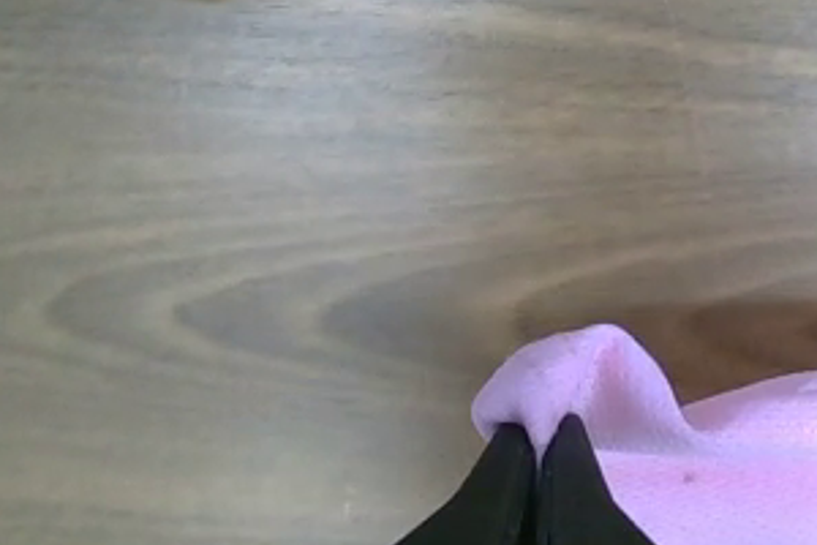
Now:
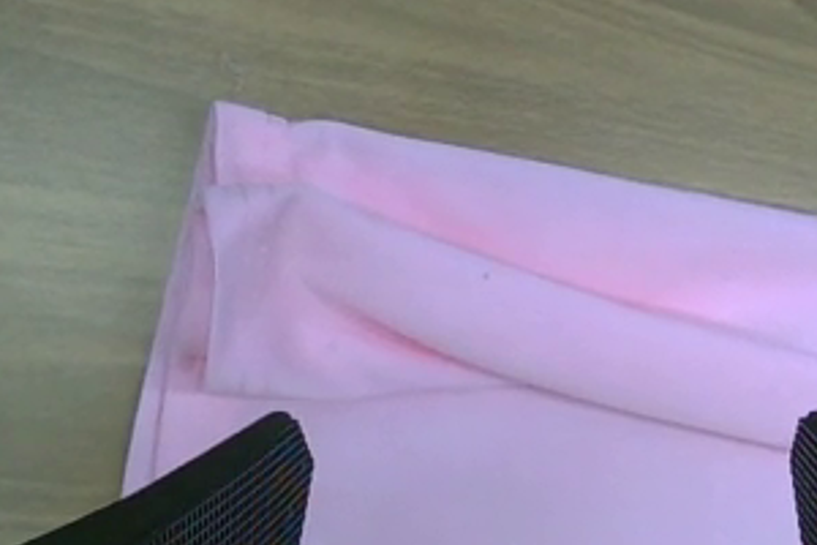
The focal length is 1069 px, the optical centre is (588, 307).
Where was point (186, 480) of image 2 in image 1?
on the gripper
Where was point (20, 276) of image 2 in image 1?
out of view
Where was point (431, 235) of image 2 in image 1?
out of view
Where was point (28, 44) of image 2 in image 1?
out of view
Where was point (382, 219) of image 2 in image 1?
out of view
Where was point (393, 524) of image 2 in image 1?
out of view
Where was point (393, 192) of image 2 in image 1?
out of view
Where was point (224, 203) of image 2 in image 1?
out of view
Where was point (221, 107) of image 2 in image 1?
out of view
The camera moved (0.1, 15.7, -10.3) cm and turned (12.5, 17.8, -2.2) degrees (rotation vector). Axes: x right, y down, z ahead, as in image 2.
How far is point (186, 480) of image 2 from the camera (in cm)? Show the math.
Match in image 1: it moves with the camera, so can't triangulate
Depth ≈ 11.5 cm
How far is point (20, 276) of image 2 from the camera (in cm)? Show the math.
Match in image 1: out of view, so can't triangulate
Depth ≈ 26.1 cm
